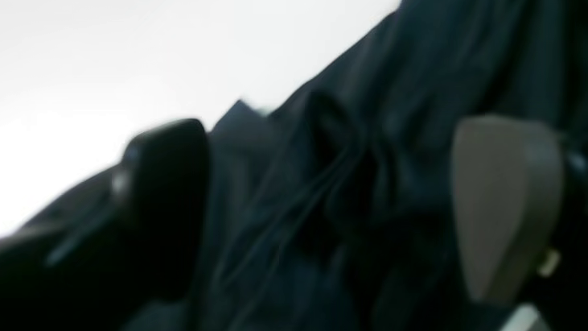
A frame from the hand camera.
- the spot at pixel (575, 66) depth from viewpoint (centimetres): 21.4
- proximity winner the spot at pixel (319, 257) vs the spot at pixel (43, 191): spot at pixel (319, 257)
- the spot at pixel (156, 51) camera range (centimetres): 24.1
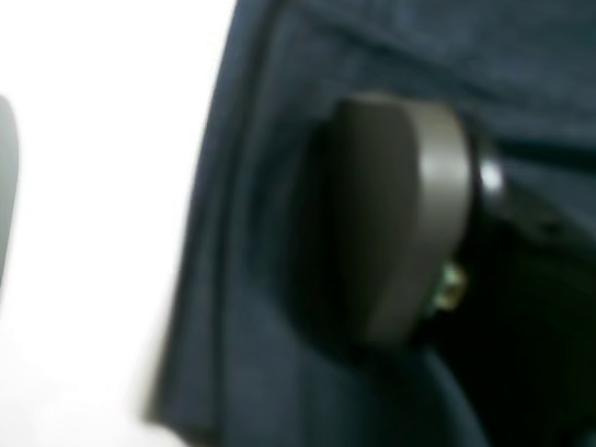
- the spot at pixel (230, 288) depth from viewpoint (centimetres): 11.8
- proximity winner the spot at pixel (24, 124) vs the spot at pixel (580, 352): spot at pixel (580, 352)
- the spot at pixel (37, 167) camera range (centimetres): 11.2
